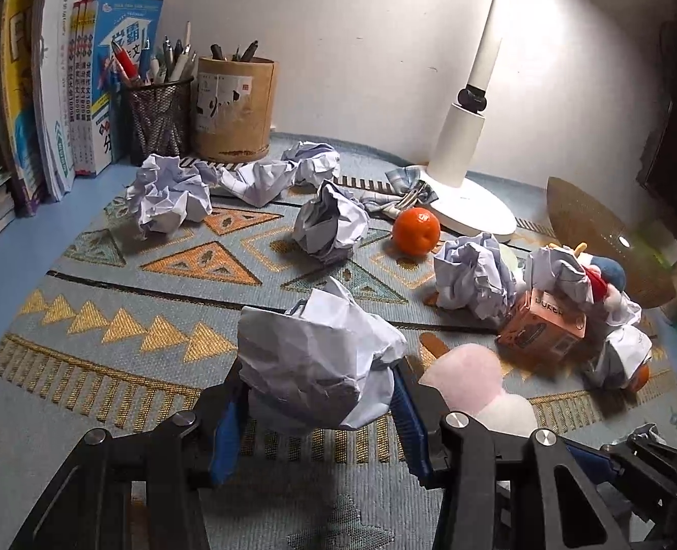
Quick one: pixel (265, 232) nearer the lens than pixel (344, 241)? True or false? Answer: false
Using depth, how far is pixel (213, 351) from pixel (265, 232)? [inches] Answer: They're about 4.5 inches apart.
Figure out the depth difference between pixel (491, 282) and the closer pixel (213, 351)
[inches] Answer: Depth difference is 1.2 inches.
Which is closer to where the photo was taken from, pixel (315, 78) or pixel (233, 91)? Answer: Pretty sure it's pixel (233, 91).
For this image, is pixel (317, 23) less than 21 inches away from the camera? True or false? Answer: true
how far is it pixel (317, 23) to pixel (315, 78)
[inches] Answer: approx 3.1 inches
